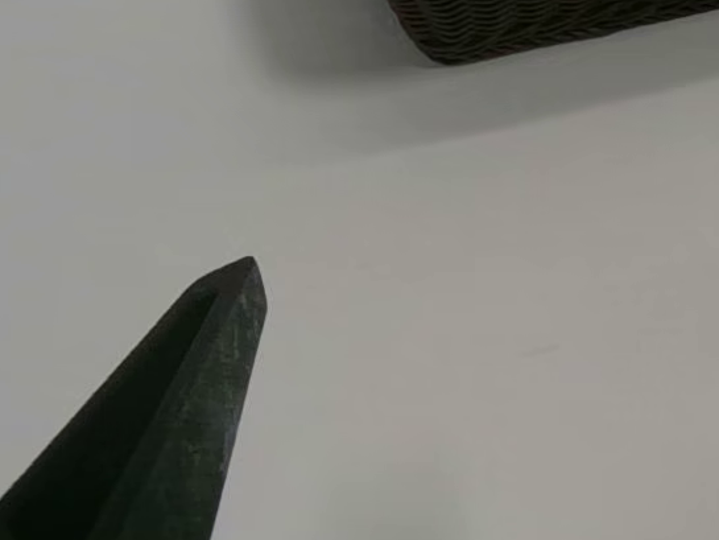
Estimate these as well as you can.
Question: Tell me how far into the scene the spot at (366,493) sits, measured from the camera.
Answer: 32.2 centimeters

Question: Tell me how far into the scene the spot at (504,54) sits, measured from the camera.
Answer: 43.8 centimeters

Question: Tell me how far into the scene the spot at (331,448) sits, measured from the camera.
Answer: 33.7 centimeters

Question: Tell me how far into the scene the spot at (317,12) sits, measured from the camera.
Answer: 49.1 centimeters

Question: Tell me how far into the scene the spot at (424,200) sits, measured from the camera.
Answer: 39.7 centimeters

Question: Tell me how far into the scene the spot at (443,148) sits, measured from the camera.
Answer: 41.2 centimeters

